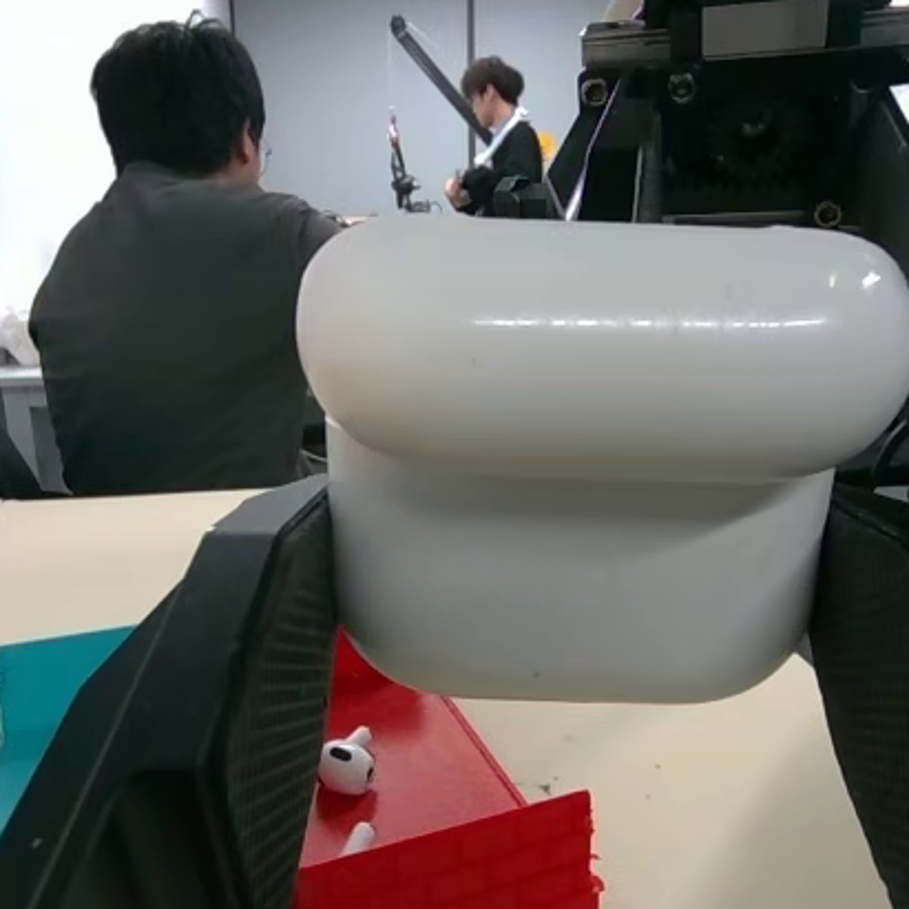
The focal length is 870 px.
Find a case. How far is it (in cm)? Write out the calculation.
Pixel: (609, 469)
Endpoints: (329, 452), (833, 470)
Apparent size = √((833 − 329)² + (470 − 452)²) = 504 px
Physical size ≈ 4.8 cm
Depth = focal length × physical size ÷ apparent size = 870 × 4.8 ÷ 504 = 8.3 cm
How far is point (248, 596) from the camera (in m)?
0.07
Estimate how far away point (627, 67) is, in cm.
14.9
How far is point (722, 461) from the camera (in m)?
0.08
